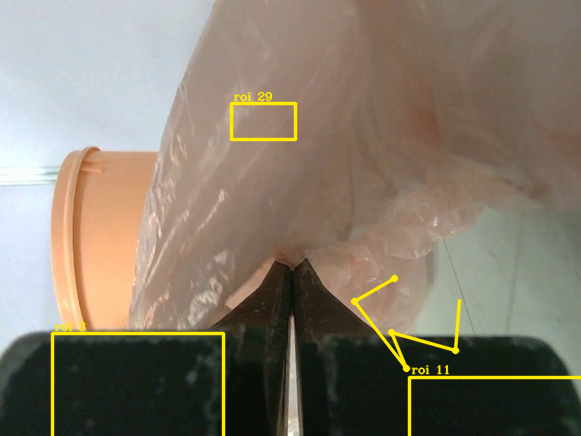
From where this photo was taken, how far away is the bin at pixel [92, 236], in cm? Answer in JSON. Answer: {"result_cm": 36.4}
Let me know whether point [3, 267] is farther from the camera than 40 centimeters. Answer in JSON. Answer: {"result": true}
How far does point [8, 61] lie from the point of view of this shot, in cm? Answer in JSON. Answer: {"result_cm": 54.4}
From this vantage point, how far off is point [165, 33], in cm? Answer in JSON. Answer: {"result_cm": 53.1}
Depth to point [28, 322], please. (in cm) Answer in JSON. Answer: {"result_cm": 75.6}
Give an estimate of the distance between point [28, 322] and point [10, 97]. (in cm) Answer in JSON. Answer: {"result_cm": 42.3}
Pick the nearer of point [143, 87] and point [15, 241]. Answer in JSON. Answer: {"result": "point [143, 87]"}
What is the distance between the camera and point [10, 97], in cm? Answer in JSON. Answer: {"result_cm": 60.9}
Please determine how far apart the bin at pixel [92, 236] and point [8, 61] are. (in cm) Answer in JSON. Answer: {"result_cm": 36.3}
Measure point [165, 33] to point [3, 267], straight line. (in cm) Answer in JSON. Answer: {"result_cm": 57.9}
